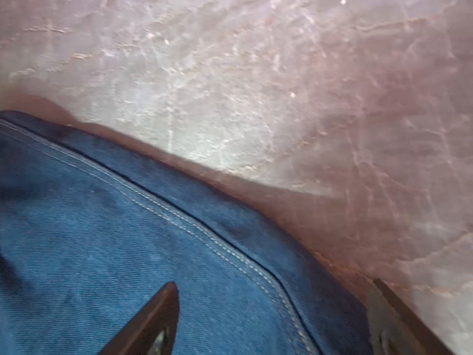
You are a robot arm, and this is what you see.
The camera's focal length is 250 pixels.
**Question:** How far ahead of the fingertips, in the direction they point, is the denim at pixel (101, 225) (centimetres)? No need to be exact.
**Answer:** 7

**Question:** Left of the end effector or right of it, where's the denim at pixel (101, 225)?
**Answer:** left

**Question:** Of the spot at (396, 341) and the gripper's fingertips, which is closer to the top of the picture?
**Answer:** the gripper's fingertips

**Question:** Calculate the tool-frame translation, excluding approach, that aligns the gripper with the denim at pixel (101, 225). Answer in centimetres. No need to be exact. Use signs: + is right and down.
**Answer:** -12, 3

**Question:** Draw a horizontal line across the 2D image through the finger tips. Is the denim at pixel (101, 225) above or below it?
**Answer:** above

